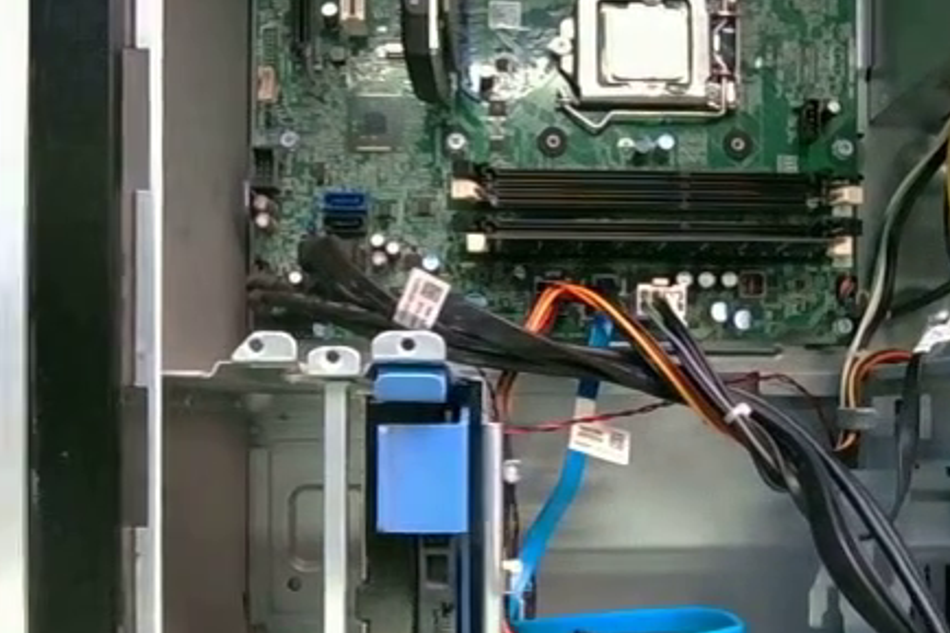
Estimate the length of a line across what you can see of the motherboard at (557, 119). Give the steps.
Actual span ≈ 24.2 cm
Opposite edges: (255, 119), (856, 119)
Span in pixels = 856 − 255 = 601 px
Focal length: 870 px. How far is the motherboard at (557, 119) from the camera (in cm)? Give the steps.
Depth = focal length × actual span / span in pixels = 870 × 24.2 / 601 = 35.0 cm
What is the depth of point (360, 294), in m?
0.28
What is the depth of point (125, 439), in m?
0.19
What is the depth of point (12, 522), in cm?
36.0
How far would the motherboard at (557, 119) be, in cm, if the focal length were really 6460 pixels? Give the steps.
Depth = focal length × actual span / span in pixels = 6460 × 24.2 / 601 = 260.1 cm
